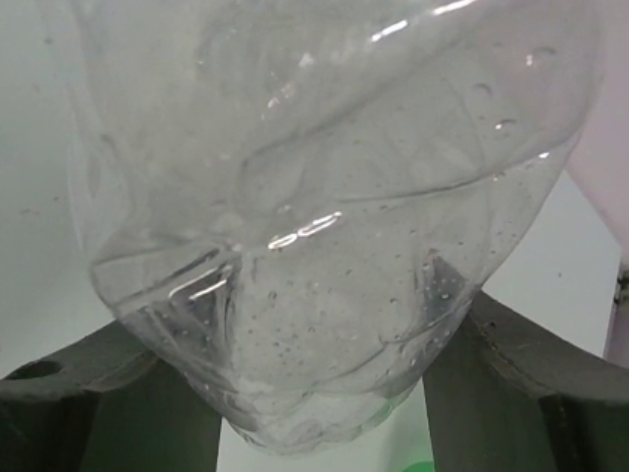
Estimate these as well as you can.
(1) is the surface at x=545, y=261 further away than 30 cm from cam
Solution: Yes
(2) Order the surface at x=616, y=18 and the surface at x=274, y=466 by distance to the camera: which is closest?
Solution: Pretty sure it's the surface at x=274, y=466.
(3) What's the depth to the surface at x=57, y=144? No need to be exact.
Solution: The camera is 30 cm from the surface at x=57, y=144.
